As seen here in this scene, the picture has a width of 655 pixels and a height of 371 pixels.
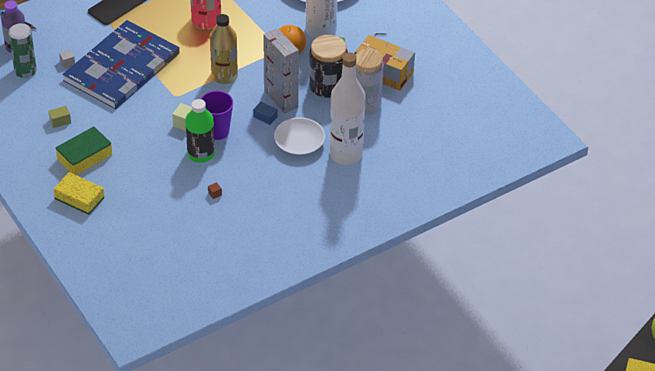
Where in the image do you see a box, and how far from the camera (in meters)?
[281,70], 4.218 meters

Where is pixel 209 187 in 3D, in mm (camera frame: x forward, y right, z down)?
(4111, -263, 4)

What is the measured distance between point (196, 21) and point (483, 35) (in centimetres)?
130.8

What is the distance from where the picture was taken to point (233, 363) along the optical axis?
4.673 meters

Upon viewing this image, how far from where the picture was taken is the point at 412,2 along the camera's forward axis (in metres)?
4.578

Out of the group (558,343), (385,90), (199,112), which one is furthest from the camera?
(558,343)

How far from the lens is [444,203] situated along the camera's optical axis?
4121 mm

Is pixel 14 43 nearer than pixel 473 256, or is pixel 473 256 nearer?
pixel 14 43

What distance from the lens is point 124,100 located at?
432.1 centimetres

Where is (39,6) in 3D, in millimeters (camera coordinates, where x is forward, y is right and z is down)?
(4545, -713, -442)

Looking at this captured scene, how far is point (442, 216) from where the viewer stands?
4097mm

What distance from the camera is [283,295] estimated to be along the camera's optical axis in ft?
12.970

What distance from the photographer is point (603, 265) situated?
16.127 ft

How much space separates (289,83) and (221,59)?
18.5cm

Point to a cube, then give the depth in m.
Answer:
[215, 190], 4.105 m

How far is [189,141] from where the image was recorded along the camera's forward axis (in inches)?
163.69

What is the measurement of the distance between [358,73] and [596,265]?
41.95 inches

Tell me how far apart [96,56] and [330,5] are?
1.881ft

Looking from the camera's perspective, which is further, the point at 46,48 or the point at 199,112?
the point at 46,48
